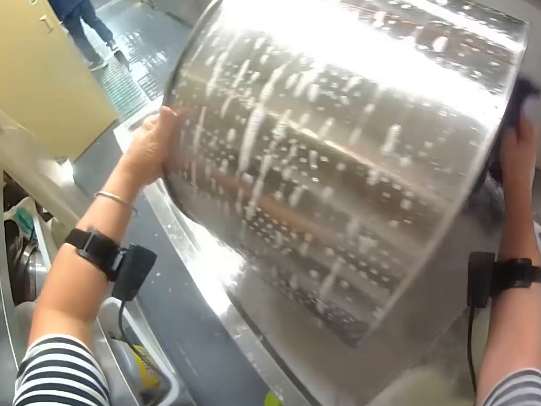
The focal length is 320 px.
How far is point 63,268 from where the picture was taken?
0.29 metres

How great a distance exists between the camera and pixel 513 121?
1.183 ft

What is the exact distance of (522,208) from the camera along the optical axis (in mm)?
317

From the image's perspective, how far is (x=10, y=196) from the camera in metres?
1.08

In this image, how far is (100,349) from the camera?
2.568ft

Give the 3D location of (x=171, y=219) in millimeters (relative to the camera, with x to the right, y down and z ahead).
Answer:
(-227, 41, 720)

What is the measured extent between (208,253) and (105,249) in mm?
354

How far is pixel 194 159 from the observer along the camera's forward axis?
1.113 ft

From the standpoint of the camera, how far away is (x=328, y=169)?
23.4 cm

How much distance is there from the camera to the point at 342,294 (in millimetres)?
255

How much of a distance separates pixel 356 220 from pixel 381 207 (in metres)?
0.02

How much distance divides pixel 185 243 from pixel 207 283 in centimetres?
10.9

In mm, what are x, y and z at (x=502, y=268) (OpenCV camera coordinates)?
(283, 87, 314)

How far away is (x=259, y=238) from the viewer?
0.31 metres

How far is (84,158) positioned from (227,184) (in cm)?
201.8

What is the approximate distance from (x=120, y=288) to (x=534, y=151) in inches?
22.45

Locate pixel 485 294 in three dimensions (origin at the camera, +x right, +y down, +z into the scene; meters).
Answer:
(0.263, 0.119, 0.321)
